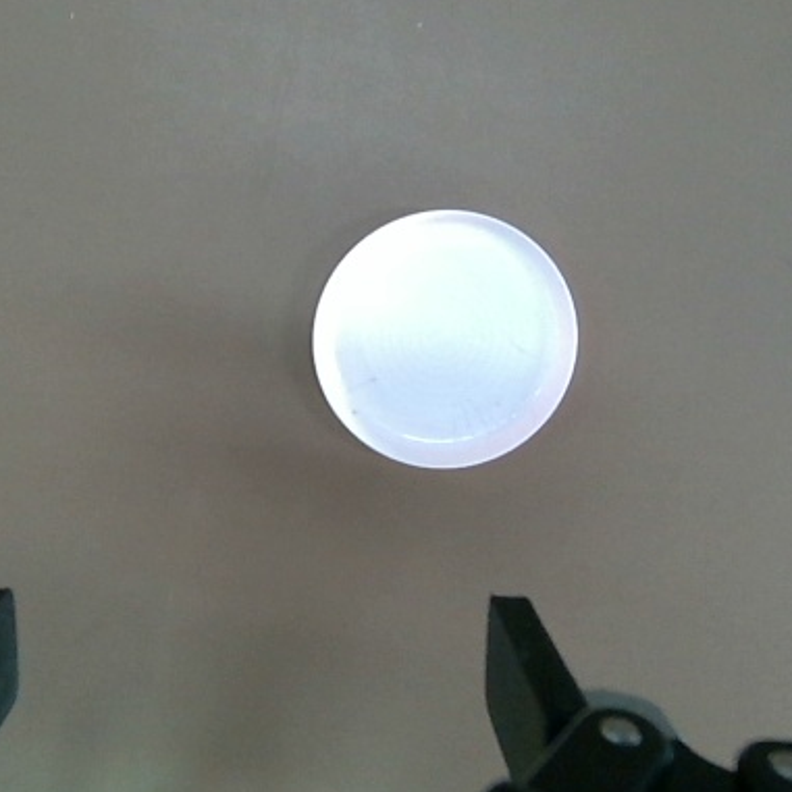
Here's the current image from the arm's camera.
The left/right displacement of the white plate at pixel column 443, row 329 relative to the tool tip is 10.8 centimeters to the right.
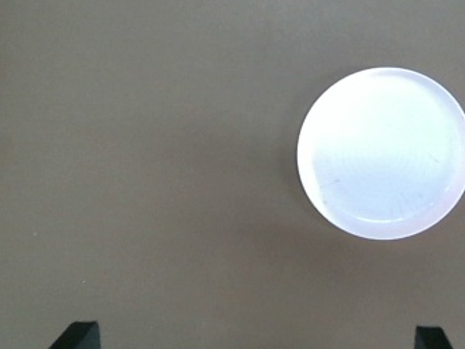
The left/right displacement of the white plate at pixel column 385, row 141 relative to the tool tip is 10.7 centimeters to the right.
